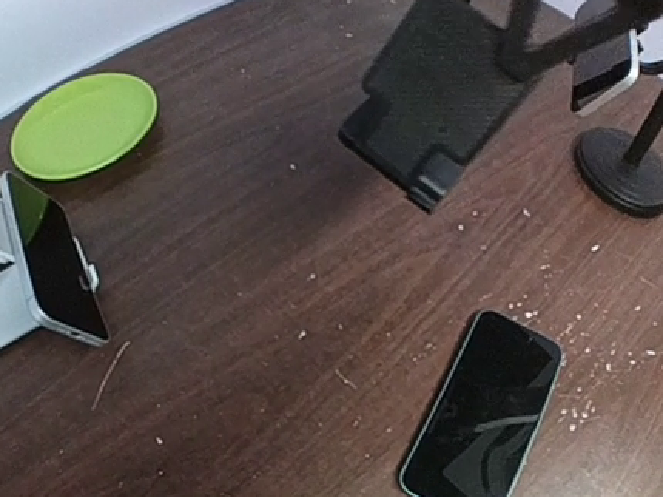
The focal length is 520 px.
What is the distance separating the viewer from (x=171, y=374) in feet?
1.100

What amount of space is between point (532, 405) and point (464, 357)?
58 millimetres

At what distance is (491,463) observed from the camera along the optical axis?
30.1 centimetres

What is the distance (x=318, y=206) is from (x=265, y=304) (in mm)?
99

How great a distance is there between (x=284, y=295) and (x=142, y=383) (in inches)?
4.69

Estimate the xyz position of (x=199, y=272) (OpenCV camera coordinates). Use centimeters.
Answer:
(-9.9, 1.7, 38.2)

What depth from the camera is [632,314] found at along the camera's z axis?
1.246 ft

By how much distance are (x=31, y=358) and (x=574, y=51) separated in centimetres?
38.9

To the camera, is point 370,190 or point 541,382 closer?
point 541,382

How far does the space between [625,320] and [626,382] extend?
5.5 centimetres

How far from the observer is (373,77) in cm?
25.5

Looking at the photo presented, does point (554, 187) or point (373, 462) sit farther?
point (554, 187)

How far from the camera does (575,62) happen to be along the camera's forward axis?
0.394 metres

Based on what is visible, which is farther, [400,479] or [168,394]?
[168,394]

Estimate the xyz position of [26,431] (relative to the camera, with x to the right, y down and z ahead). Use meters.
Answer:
(-0.214, 0.122, 0.303)

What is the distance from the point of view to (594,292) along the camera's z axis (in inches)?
15.35

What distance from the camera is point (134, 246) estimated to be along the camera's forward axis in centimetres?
39.4

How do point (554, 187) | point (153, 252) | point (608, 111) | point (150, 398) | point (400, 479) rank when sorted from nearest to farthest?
point (400, 479), point (150, 398), point (153, 252), point (554, 187), point (608, 111)

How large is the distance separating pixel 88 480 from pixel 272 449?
0.125m

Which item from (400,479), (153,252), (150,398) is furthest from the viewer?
(153,252)

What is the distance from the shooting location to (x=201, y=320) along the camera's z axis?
0.360 m

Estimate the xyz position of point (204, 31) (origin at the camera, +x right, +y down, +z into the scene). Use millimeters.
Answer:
(-149, -262, 575)

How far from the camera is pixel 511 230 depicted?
42.0 cm
